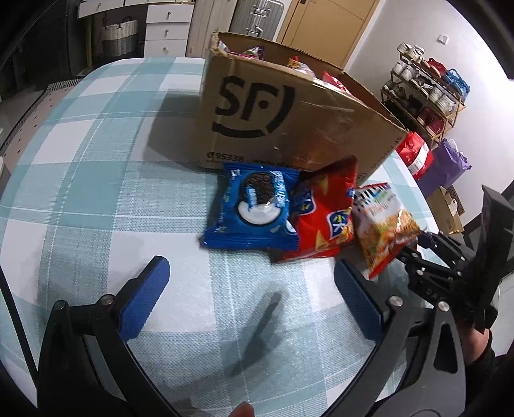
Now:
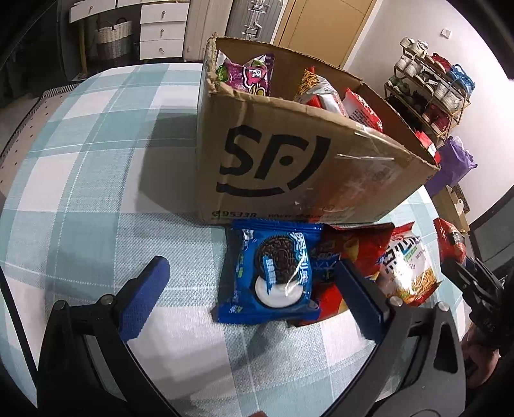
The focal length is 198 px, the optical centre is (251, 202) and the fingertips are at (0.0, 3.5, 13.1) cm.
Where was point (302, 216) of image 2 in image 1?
[282, 165]
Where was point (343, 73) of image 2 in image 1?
[326, 64]
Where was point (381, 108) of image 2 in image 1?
[356, 88]
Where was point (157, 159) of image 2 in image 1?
[164, 125]
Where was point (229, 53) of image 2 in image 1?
[228, 44]
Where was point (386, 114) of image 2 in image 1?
[362, 95]
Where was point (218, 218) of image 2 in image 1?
[212, 161]
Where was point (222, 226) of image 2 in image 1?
[215, 172]
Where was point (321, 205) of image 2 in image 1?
[298, 154]
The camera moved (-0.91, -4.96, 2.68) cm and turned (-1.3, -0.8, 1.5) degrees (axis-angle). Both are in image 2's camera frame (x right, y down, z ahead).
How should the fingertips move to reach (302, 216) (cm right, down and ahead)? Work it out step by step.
Same point in image 1: (282, 165)
Lens distortion: small
Corrected for the turn = (282, 165) rotated by (1.3, 0.8, -1.5) degrees = (284, 159)
Disparity in y = 159 - 216 = -57 px
Pixels from centre = 159 - 202 = -43 px
Depth = (focal length * move down - pixels from centre * move ahead) / disparity = (198 * (-4.96) - (-43) * 2.68) / (-57) = (-982.08 - (-115.24)) / (-57) = -866.84 / (-57) = 15.2 cm
Right of the camera = (x - centre x) * depth / focal length = (302 - 251) * 15.2 / 198 = 3.9 cm
Down from the camera = (y - centre y) * depth / focal length = (216 - 202) * 15.2 / 198 = 1.1 cm
Offset = (right, down, depth) - fingertips = (3.9, 1.1, 15.2) - (0.0, 3.5, 13.1) = (3.9, -2.4, 2.1) cm
Is that point where the fingertips would close? no
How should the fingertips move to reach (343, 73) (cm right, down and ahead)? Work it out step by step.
Same point in image 1: (326, 64)
Lens distortion: too large to triangulate
Depth by eye ≈ 18.7 cm
Right of the camera ≈ 11.4 cm
Down from the camera ≈ -15.9 cm
Offset = (right, down, depth) - fingertips = (11.4, -15.9, 18.7) - (0.0, 3.5, 13.1) = (11.4, -19.4, 5.6) cm
Is that point where the fingertips would close? no
